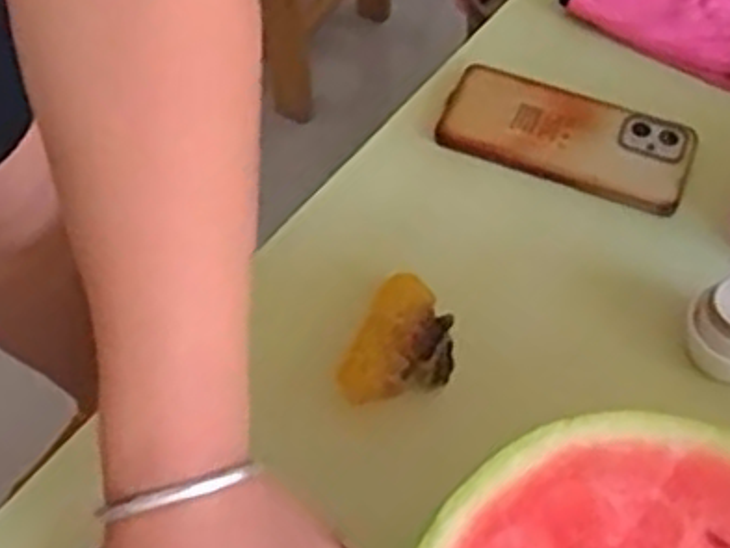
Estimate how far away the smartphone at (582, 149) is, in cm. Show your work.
Opposite edges: (445, 101), (687, 176)
Physical span parallel to the image plane ≈ 16.9 cm
Apparent span = √((687 − 445)² + (176 − 101)²) = 253 px
Focal length ≈ 1060 px
Depth = focal length × physical span ÷ apparent span = 1060 × 16.9 ÷ 253 = 70.8 cm
